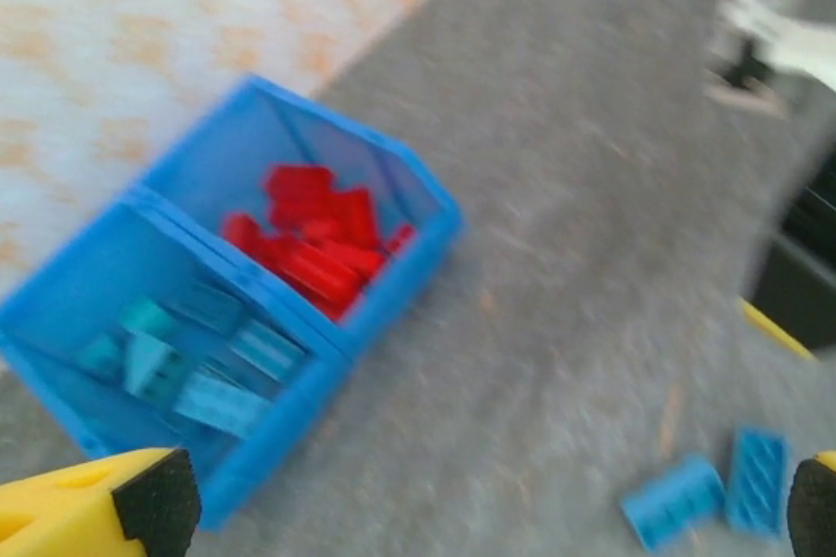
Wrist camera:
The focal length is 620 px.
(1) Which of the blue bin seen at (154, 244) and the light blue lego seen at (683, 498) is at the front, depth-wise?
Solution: the light blue lego
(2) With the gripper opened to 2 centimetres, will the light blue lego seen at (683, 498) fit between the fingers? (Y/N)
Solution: N
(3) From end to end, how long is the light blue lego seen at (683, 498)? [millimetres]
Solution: 64 millimetres
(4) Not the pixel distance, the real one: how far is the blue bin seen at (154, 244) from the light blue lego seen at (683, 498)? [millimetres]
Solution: 479 millimetres
